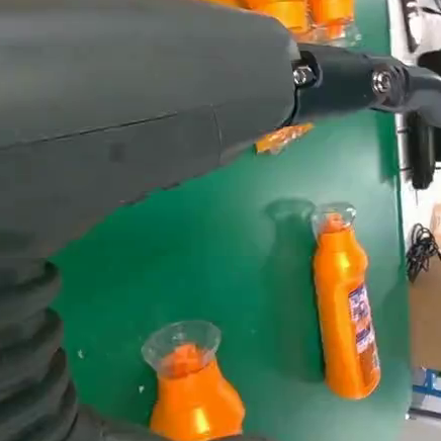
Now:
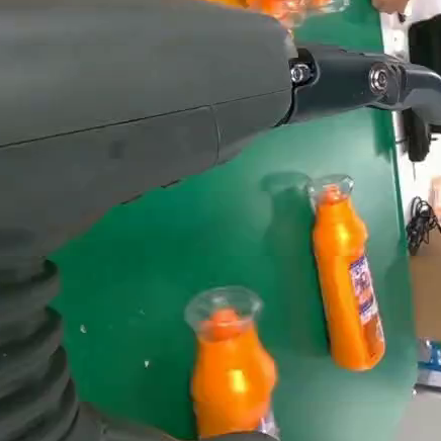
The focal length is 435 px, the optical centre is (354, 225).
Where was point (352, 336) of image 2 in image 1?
[348, 364]
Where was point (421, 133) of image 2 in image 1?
[425, 161]
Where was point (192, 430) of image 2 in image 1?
out of view
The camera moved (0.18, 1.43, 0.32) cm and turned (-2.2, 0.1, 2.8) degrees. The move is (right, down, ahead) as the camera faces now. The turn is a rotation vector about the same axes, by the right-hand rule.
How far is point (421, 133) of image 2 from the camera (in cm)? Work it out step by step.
Match in image 1: (425, 161)
Lens distortion: small
Without the rotation = (425, 161) rotated by (2.2, -0.1, -2.8) degrees = (421, 140)
Parallax in y = 140 − 133 = 7 px, too small to triangulate
Estimated depth ≈ 82.6 cm
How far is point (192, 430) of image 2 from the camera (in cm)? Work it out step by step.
Match in image 1: out of view, so can't triangulate
Estimated depth ≈ 38.2 cm
